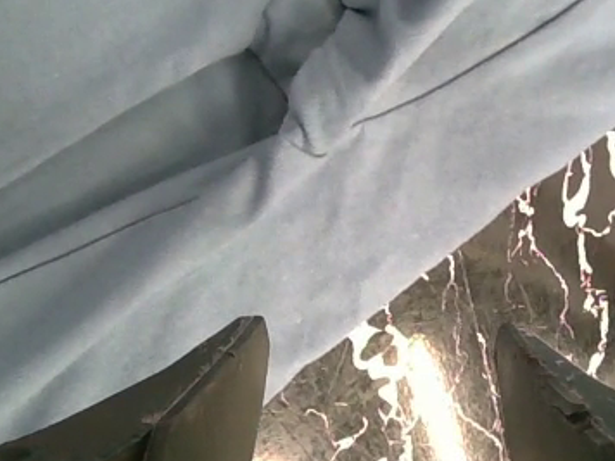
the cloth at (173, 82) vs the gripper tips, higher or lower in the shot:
Higher.
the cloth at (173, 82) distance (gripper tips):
3.9 in.
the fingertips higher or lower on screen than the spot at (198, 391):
Higher.
